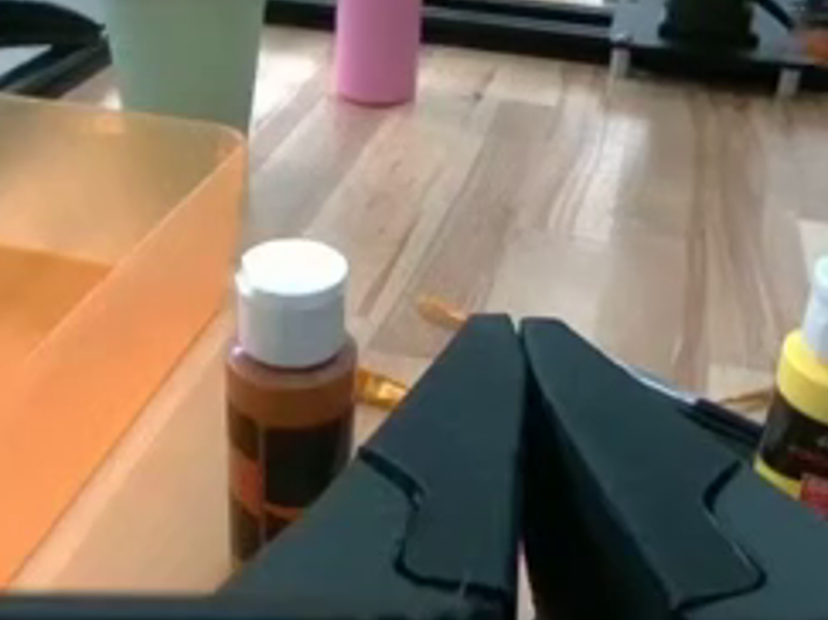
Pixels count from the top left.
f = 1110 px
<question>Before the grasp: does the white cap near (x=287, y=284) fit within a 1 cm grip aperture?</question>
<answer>no</answer>
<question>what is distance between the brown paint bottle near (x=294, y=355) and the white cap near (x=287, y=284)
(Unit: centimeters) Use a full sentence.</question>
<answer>In the real scene, the brown paint bottle near (x=294, y=355) and the white cap near (x=287, y=284) are separated by 1.8 cm, point to point.</answer>
